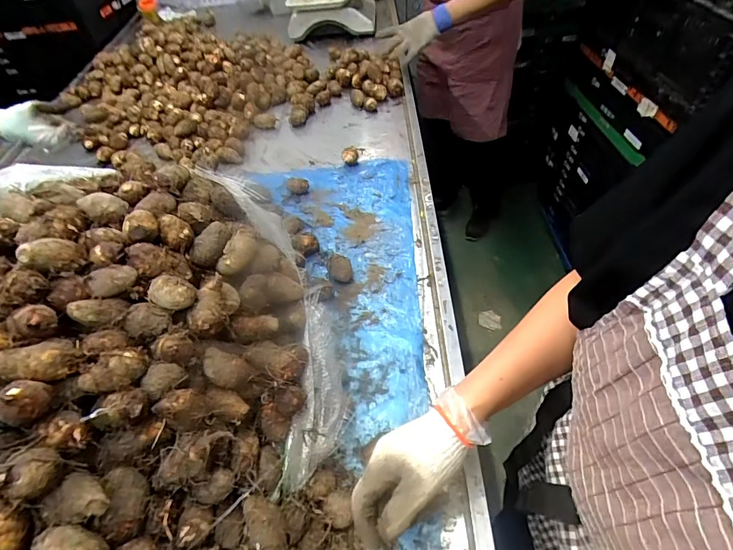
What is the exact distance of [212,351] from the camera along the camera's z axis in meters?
0.425

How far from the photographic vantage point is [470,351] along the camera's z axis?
1.410 meters

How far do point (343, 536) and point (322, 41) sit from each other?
1.312 meters

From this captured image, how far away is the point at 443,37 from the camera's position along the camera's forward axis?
1077mm

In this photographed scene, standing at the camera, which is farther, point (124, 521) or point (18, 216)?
point (18, 216)

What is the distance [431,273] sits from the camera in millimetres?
679

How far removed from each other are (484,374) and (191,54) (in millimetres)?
1256

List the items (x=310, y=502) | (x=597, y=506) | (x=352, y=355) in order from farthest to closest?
(x=352, y=355) > (x=310, y=502) > (x=597, y=506)

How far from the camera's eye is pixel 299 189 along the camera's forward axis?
0.829 meters

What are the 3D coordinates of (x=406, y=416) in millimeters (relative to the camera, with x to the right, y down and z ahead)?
(55, 192, 539)

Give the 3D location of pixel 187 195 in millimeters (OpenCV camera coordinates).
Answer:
(-236, -104, 524)

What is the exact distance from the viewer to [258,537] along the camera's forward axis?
389mm

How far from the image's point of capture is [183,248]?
0.470m

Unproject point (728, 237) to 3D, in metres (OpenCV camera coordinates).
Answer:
(0.184, -0.019, 0.202)

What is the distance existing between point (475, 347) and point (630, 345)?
3.965 feet

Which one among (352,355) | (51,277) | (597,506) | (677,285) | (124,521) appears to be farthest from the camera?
(352,355)

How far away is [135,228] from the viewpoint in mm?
439

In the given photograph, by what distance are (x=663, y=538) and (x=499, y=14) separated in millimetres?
1103

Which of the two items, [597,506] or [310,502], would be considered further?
[310,502]

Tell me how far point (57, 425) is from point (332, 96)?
0.949 meters

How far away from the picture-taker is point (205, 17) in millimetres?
1455

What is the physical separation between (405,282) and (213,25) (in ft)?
4.560

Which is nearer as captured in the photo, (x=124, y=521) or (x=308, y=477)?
(x=124, y=521)
